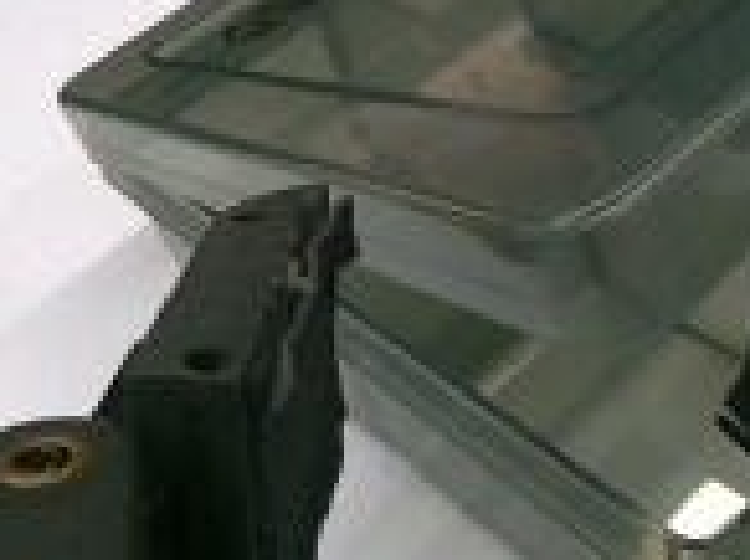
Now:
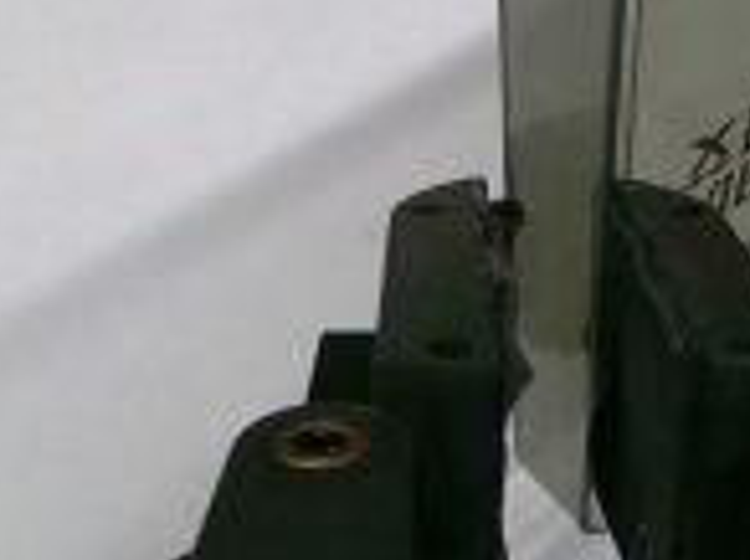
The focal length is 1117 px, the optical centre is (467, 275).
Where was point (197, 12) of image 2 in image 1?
[3, 6]
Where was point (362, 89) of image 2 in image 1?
[104, 21]
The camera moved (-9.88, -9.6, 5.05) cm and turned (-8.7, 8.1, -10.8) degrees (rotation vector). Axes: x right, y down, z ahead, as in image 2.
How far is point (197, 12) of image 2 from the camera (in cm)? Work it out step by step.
In image 1: (3, 6)
Lens distortion: small
Without the rotation = (3, 6) rotated by (8.7, -8.1, 10.8) degrees = (-143, -320)
Disparity in x = -143 - 197 = -340 px
Pixels from centre = -143 - 467 = -610 px
Depth = (focal length * move right - pixels from centre * move ahead) / disparity = (1117 * (-9.88) - (-610) * 5.05) / (-340) = (-11035.96 - (-3080.5)) / (-340) = -7955.46 / (-340) = 23.4 cm
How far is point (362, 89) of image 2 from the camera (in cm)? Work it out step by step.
In image 1: (104, 21)
Lens distortion: small
Without the rotation = (104, 21) rotated by (8.7, -8.1, 10.8) degrees = (-27, -274)
Disparity in x = -27 - 362 = -389 px
Pixels from centre = -27 - 467 = -494 px
Depth = (focal length * move right - pixels from centre * move ahead) / disparity = (1117 * (-9.88) - (-494) * 5.05) / (-389) = (-11035.96 - (-2494.7)) / (-389) = -8541.26 / (-389) = 22.0 cm
